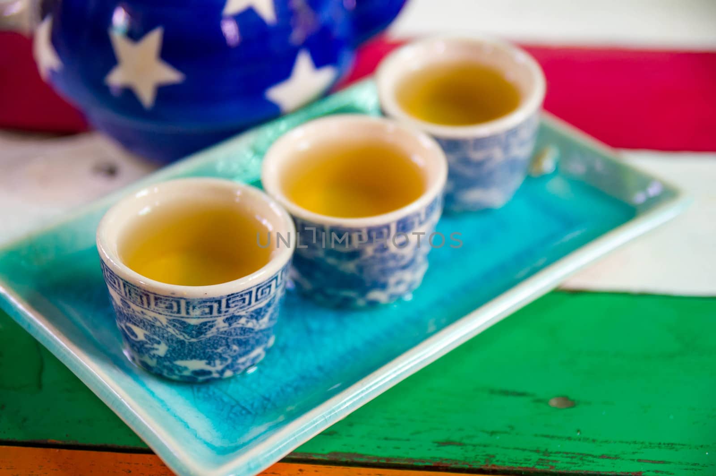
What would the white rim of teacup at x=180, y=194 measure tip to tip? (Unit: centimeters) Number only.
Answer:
5
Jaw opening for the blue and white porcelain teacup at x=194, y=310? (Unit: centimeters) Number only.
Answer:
5
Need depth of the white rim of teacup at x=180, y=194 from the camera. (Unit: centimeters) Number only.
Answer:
33
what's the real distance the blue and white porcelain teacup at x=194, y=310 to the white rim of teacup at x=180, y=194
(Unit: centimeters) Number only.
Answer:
5
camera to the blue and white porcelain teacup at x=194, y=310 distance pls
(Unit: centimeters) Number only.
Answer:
30
